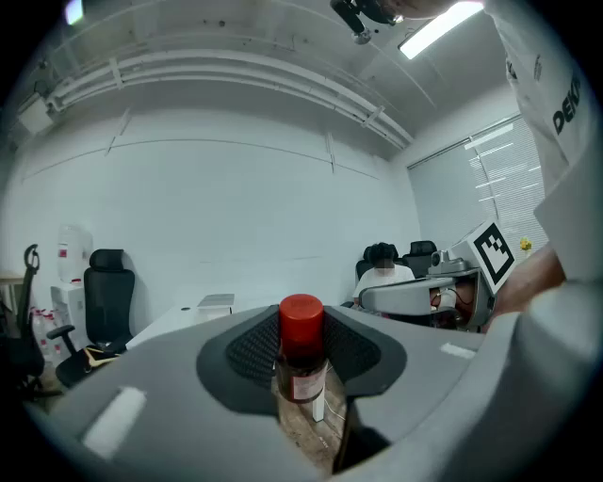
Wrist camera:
Q: Work out how far pixel column 223, row 156 is from the camera's viewpoint. (Unit: metres)
A: 1.056
Q: Am I right that pixel column 257, row 249 is closer to the camera than pixel column 402, row 171, or not? (yes/no)
A: Yes.
Q: Pixel column 389, row 215 is how far from the camera (metres)?
A: 1.987
Q: How far off is pixel column 180, row 199 from whoever took this picture (metres)?
A: 0.872
Q: the camera and pixel column 198, row 302 more than 0.5 m apart? (yes/no)
A: Yes.
Q: What's the depth of pixel column 220, row 192 in this frame (metres)?
A: 1.019
Q: What's the distance between pixel column 402, row 171 and pixel column 389, row 215 (metres)?
A: 0.927
